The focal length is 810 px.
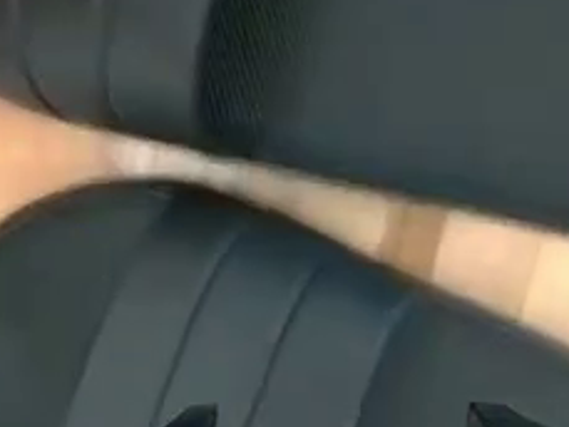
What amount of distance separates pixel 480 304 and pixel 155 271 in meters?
0.094

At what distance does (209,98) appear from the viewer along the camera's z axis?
19.4cm

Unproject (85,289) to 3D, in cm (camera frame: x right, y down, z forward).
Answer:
(-5.3, 2.1, 21.5)

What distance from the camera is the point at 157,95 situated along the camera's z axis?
183 mm

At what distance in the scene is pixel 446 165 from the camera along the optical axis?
20.3cm

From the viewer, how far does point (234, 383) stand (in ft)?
0.601

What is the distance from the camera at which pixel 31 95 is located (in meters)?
0.203

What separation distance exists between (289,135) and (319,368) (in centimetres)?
6.1

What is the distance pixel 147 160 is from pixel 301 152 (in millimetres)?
53

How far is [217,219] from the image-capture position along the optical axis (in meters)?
0.194

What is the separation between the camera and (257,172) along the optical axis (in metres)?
0.231

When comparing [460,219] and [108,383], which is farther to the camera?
[460,219]

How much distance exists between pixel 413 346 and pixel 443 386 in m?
0.014

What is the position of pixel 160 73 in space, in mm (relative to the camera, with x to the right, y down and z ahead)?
(-27, -30, 179)

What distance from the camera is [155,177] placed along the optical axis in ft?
0.759

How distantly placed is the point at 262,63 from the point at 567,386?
0.380 feet

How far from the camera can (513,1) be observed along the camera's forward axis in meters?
0.197

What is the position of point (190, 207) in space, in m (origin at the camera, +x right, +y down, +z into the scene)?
(-0.023, -0.001, 0.199)
